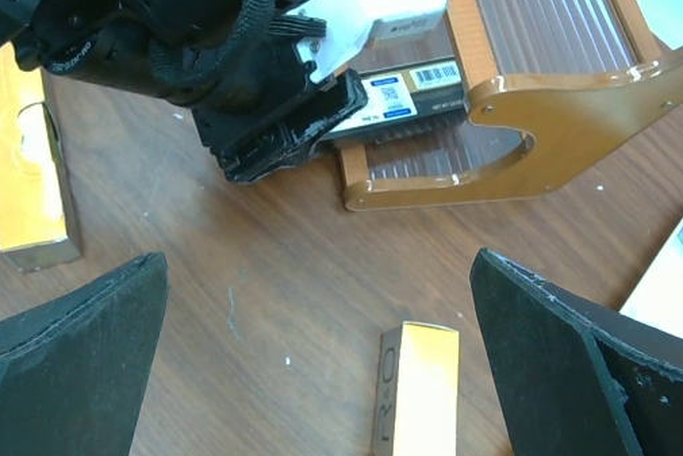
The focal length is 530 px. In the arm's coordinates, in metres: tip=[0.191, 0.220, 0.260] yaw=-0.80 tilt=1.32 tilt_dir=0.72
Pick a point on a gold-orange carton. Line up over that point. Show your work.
Gold-orange carton: at (418, 407)
Where the gripper would land: (255, 375)
Gap right in the picture ≈ 0.101 m
Gap up in the picture ≈ -0.023 m
Picture right, in the arm's axes = (cos(yaw), sin(yaw)) = (cos(-0.80), sin(-0.80)) = (0.697, -0.717)
Picture up, in the arm's axes = (-sin(yaw), cos(yaw)) = (0.717, 0.697)
Move = gap right × picture right + gap up × picture up = 0.101 × (0.697, -0.717) + (-0.023) × (0.717, 0.697) = (0.054, -0.088) m
Target = tip + move = (0.191, 0.220) + (0.054, -0.088) = (0.245, 0.132) m
Distance to move = √(0.054² + (-0.088)²) = 0.103 m
Lined up already (within 0.02 m)? 0.103 ≥ 0.02, so no
